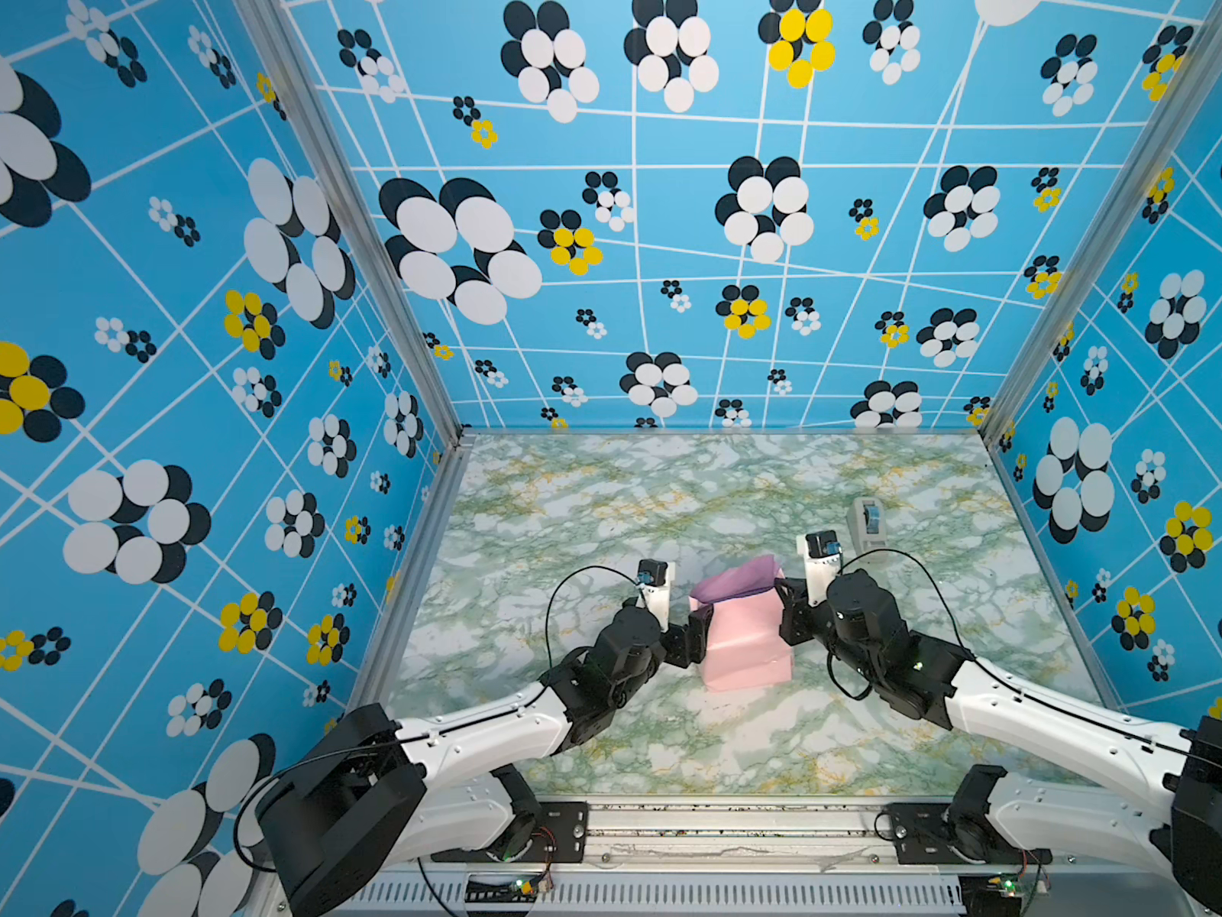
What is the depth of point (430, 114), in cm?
80.4
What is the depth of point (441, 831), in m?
0.544
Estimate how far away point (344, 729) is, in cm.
45.4
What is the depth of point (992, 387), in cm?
119.4
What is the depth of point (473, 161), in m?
0.841
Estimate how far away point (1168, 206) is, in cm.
81.0
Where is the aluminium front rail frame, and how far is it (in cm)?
(637, 860), 73.9 cm
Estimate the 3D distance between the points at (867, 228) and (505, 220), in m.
0.594
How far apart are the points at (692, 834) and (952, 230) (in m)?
1.006
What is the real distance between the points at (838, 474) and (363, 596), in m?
0.911
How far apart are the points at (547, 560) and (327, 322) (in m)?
0.517
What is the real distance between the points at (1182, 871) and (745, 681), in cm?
52.0
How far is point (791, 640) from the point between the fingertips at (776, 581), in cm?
11.2
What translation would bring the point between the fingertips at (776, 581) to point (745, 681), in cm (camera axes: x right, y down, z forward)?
-3.8, 16.4, 5.5
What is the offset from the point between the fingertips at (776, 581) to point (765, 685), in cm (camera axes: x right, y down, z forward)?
-0.7, 17.3, 6.2
